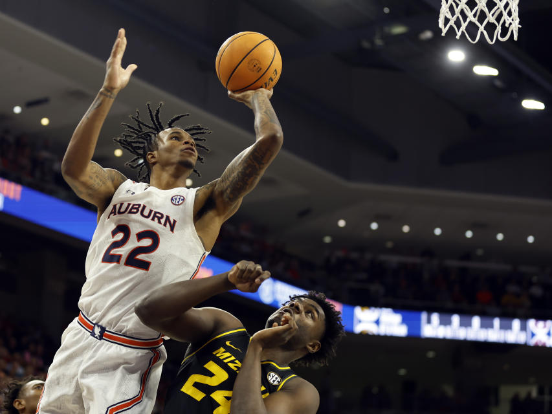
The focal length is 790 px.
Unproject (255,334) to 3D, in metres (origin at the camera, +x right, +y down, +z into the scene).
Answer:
(-0.07, 0.46, 2.84)

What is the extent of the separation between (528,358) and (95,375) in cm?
1917

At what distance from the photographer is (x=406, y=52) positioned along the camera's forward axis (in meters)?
14.7

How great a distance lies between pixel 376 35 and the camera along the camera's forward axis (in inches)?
540

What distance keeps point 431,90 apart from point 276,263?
525 centimetres

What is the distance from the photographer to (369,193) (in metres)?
18.4

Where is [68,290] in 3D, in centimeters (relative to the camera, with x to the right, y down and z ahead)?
(-469, 188, 1774)

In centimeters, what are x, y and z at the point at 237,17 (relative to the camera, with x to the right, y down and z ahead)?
(-71, -353, 1461)

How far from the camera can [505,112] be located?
17.0 meters

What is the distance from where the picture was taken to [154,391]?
2967mm

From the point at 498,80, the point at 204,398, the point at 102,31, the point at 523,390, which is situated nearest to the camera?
the point at 204,398

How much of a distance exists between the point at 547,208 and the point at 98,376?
57.2 ft

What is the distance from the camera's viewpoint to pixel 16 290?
15.9 m

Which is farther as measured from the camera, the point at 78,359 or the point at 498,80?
the point at 498,80

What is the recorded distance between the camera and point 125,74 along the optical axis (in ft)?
9.90

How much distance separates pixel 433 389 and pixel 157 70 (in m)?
14.4

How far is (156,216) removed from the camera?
3016mm

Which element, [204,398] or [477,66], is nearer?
[204,398]

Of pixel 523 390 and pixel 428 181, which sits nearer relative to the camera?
pixel 428 181

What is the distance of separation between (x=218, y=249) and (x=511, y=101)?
6847 millimetres

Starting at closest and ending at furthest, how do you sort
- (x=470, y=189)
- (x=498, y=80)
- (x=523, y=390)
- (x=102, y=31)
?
(x=102, y=31) < (x=498, y=80) < (x=470, y=189) < (x=523, y=390)

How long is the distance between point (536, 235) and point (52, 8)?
14185 mm

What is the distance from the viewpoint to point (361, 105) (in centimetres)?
1779
